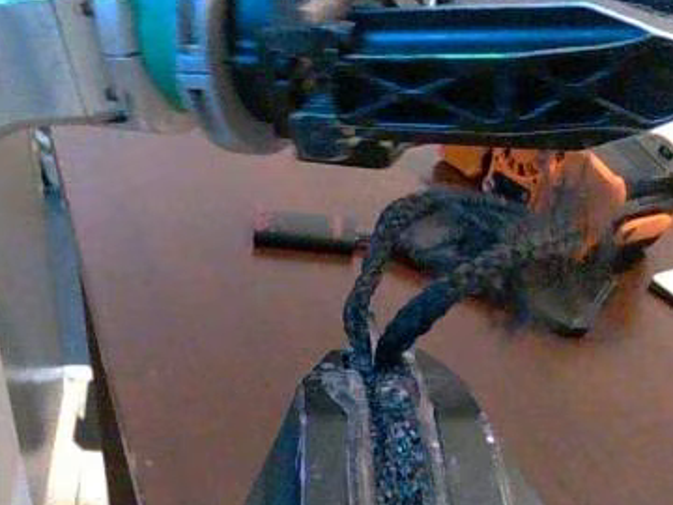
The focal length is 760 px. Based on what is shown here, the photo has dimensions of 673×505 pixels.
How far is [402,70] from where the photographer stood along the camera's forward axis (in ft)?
0.445

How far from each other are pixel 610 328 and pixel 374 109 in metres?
0.382

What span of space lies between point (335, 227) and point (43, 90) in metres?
0.353

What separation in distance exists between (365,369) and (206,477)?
0.280 m

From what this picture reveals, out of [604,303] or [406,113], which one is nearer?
[406,113]

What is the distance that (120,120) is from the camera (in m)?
0.199

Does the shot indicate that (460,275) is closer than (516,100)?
Yes

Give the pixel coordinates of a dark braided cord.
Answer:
(415, 259)

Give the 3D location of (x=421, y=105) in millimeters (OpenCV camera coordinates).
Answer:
(15, -26, 138)

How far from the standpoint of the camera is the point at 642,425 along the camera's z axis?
40.7 cm

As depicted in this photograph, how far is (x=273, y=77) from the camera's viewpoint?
0.505ft

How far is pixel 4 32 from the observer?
187 mm

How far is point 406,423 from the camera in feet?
0.271

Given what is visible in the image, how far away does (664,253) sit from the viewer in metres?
0.568

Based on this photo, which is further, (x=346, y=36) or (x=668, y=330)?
(x=668, y=330)

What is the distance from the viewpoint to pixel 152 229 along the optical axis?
541 mm

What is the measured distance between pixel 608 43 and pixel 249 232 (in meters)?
0.440

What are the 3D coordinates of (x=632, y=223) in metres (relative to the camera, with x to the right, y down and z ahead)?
(0.192, -0.018, 0.502)
